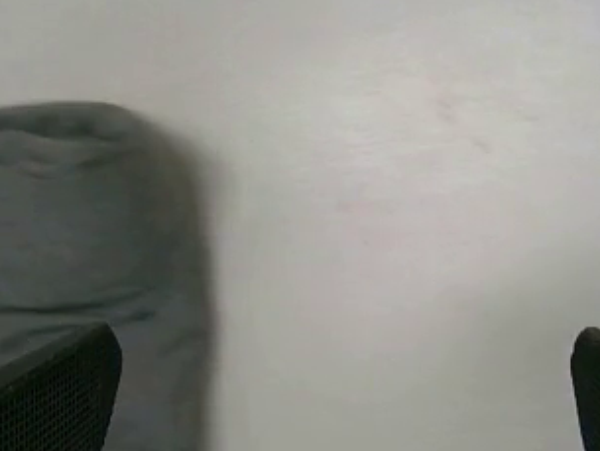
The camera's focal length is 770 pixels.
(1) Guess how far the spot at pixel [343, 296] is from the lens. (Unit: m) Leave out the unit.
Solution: 0.39
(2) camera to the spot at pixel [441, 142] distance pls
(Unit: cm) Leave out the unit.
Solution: 38
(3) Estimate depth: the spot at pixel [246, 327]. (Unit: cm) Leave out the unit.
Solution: 41
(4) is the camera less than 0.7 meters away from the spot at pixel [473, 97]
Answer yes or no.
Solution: Yes.
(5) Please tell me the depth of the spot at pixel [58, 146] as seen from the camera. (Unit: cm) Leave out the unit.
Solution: 44
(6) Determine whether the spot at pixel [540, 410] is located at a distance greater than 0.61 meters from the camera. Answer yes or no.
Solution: No.
